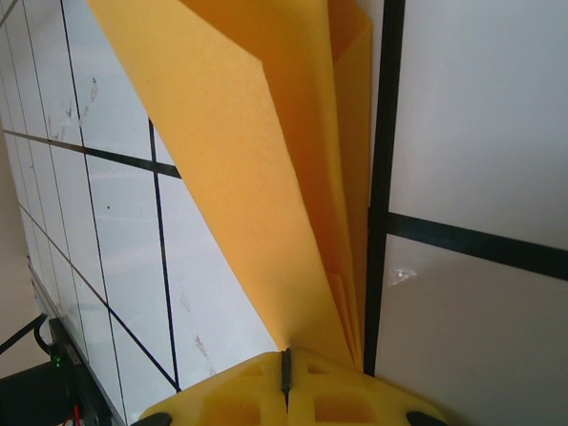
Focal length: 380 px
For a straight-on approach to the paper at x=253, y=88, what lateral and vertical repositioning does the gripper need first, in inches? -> Just 0.2 inches left and 2.6 inches up.
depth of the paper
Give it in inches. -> Around 2.3 inches.
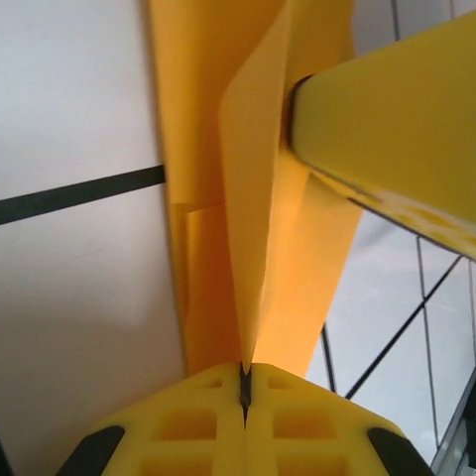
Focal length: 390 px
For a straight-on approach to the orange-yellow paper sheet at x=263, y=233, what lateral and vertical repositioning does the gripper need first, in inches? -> Just 0.1 inches right and 1.5 inches up.
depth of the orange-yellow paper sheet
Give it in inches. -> Around 3.2 inches.
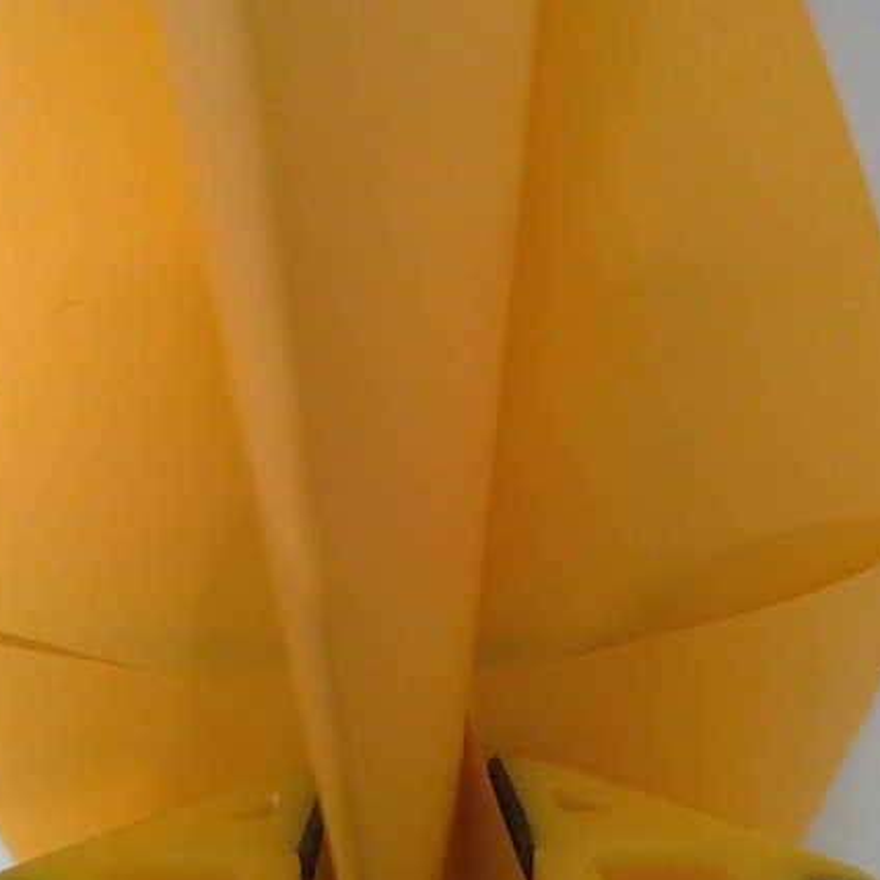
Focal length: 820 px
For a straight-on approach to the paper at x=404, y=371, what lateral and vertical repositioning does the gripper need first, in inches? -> Just 0.1 inches left and 1.8 inches up.
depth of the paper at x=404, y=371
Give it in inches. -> Around 3.4 inches.
